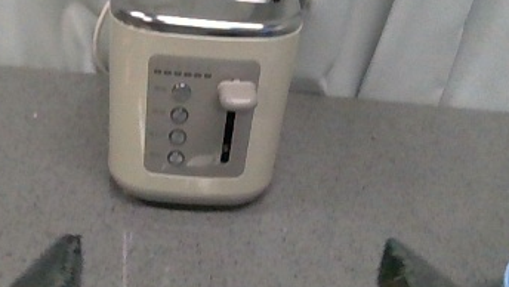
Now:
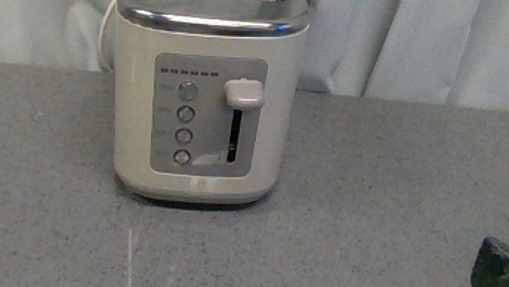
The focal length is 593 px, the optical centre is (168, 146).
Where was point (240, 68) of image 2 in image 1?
[233, 70]
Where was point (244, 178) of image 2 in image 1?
[238, 179]
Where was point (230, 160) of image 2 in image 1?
[224, 161]
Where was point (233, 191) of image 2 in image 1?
[227, 192]
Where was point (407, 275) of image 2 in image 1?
hidden
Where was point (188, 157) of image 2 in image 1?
[182, 158]
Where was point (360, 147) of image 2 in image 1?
[354, 147]
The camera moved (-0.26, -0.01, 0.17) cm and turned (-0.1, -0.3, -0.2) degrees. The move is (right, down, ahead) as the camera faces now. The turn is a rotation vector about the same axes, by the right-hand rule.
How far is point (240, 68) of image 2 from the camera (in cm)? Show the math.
In image 1: (233, 70)
Lens distortion: small
Without the rotation = (233, 70) rotated by (0.1, 0.3, 0.2) degrees = (236, 69)
Parallax in x = 236 - 240 = -4 px, too small to triangulate
Estimated depth ≈ 44.1 cm
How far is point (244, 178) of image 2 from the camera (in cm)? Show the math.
In image 1: (238, 179)
Lens distortion: small
Without the rotation = (238, 179) rotated by (0.1, 0.3, 0.2) degrees = (241, 178)
Parallax in x = 241 - 244 = -3 px, too small to triangulate
Estimated depth ≈ 50.5 cm
